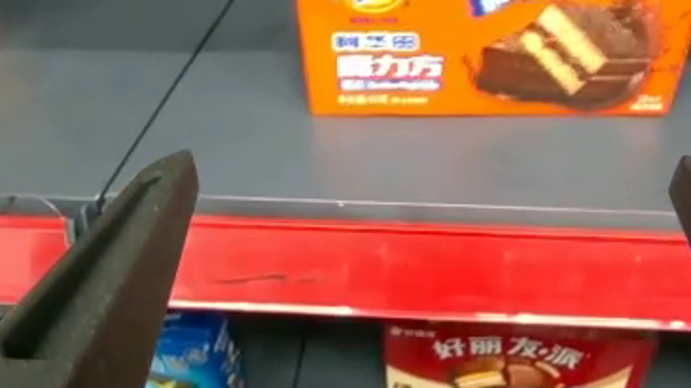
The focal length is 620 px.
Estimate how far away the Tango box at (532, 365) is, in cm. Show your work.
Real size ≈ 26.1 cm
Edge pixels: (385, 356), (646, 372)
Size in the image = √((646 − 385)² + (372 − 356)²) = 261 px
Depth = focal length × real size / size in the image = 620 × 26.1 / 261 = 62.0 cm
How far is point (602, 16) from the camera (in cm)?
27.7
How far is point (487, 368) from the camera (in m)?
0.625
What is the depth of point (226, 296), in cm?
26.7
